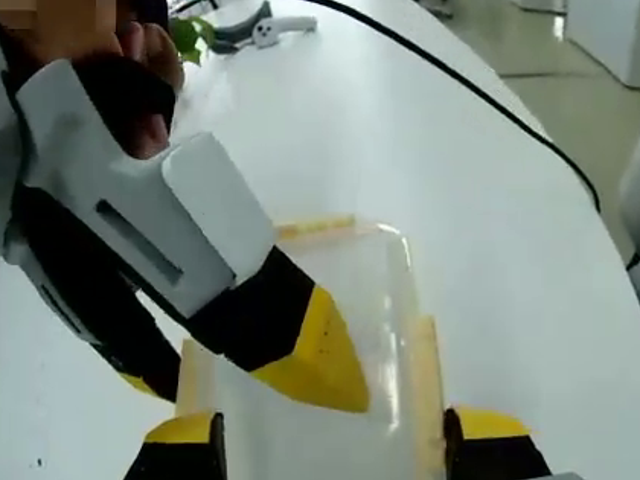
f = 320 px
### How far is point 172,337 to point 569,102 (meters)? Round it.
~2.13 meters.

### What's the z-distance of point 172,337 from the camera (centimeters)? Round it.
~24 centimeters.

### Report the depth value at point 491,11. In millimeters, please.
~2288 millimeters.

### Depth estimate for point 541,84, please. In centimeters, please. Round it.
~149 centimeters.

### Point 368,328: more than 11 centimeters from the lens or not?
Yes.

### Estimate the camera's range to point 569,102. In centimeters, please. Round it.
~135 centimeters.

